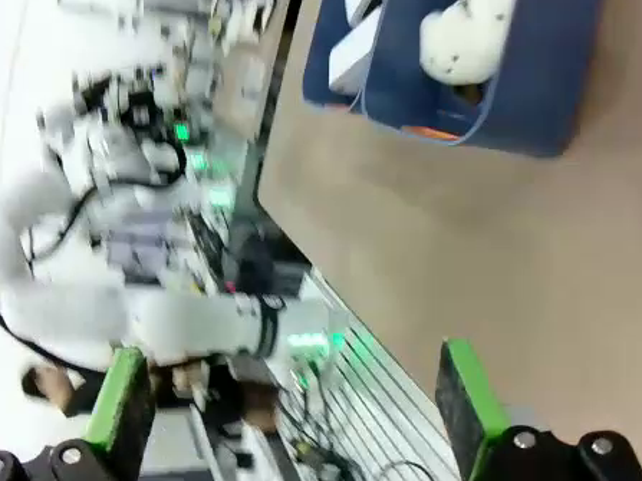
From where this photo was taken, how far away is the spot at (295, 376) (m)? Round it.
It's about 1.04 m away.
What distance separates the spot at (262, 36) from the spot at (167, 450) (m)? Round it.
I'd say 1.66 m.
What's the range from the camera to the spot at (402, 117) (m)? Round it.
I'd estimate 0.52 m.
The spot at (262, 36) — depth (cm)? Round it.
About 211 cm from the camera.
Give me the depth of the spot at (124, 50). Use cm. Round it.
About 440 cm.
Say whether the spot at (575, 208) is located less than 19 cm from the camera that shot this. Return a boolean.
False
